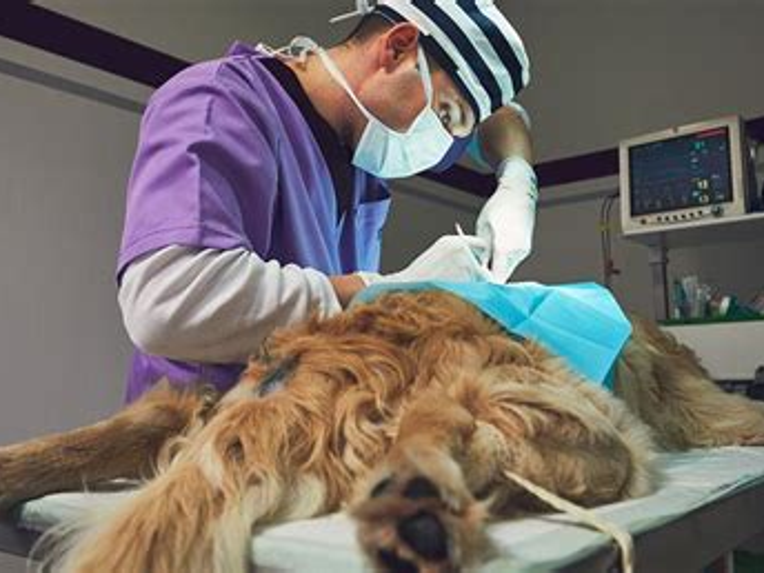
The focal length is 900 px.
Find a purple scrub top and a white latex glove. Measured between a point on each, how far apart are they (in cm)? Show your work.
Purple scrub top: at (238, 187), depth ≈ 115.9 cm
White latex glove: at (443, 263), depth ≈ 132.7 cm
Offset across the image ≈ 28.5 cm
Depth offset = 132.7 − 115.9 = 16.8 cm
Straight-line distance = √(offset across the image² + depth offset²) = √(28.5² + 16.8²) = 33.1 cm
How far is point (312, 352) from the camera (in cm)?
99.6
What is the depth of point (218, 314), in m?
1.03
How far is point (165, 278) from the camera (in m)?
1.02
